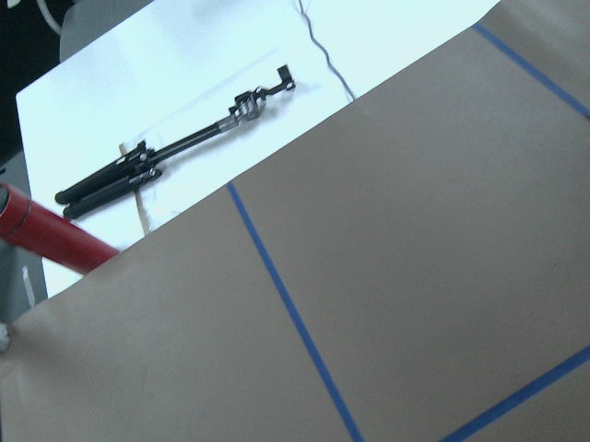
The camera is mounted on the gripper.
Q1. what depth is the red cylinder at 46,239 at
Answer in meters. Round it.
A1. 0.60 meters

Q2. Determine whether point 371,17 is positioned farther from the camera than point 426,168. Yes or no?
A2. yes

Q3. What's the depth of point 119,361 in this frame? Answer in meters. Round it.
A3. 0.55 meters

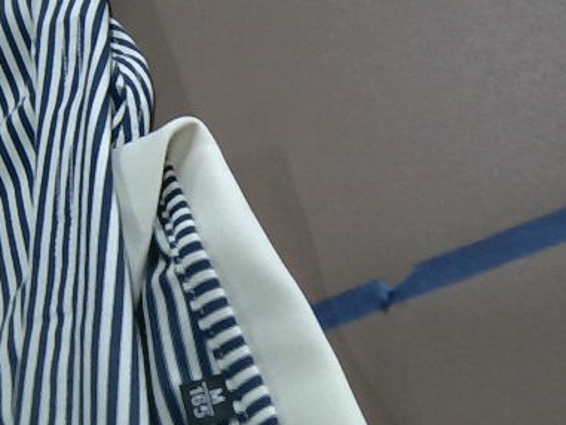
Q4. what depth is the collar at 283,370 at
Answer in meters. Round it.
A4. 0.19 meters

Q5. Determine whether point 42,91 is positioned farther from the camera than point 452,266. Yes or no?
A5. yes

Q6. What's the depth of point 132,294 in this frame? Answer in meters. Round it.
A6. 0.22 meters

